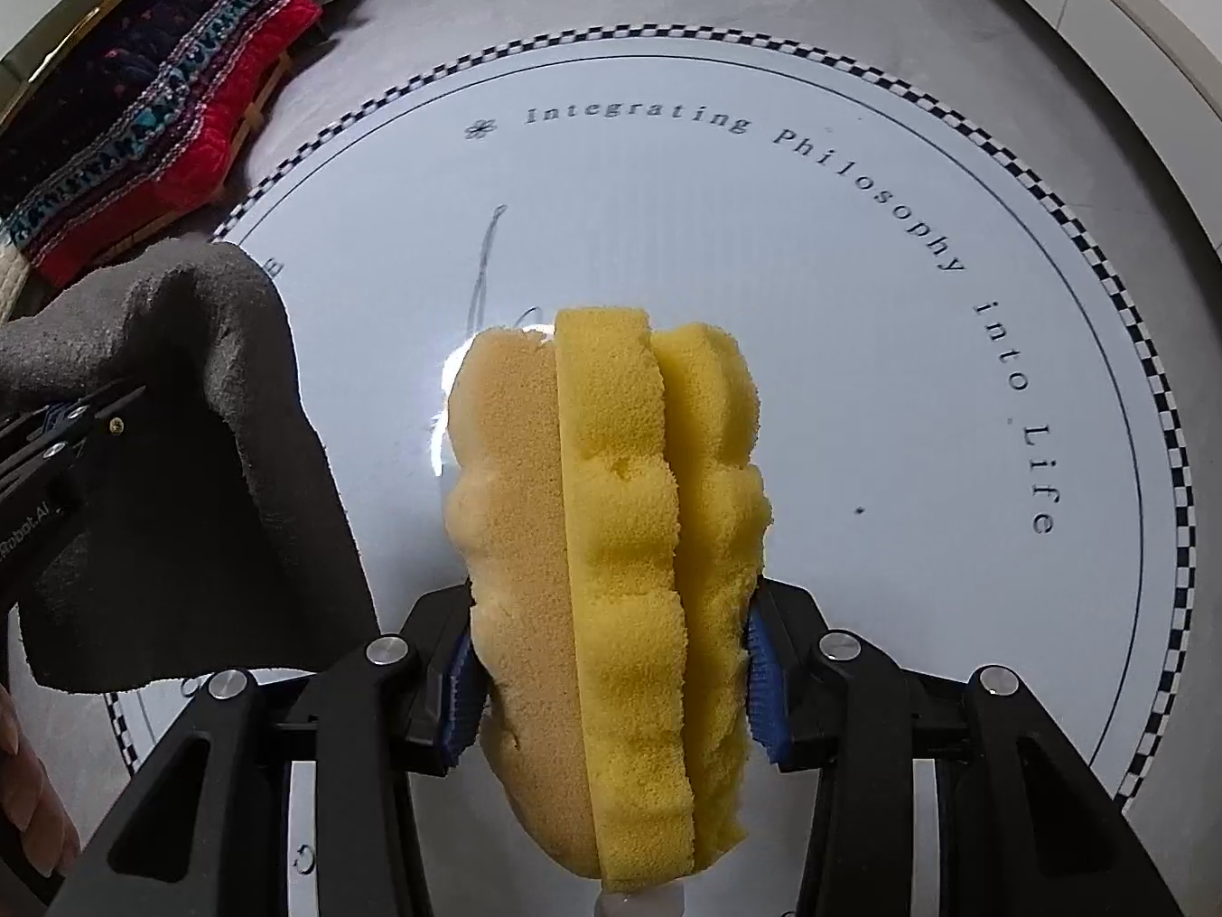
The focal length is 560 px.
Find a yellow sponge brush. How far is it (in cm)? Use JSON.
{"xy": [622, 508], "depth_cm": 7.9}
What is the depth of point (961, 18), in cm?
103.2
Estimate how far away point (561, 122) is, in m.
0.368
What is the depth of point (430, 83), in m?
0.426
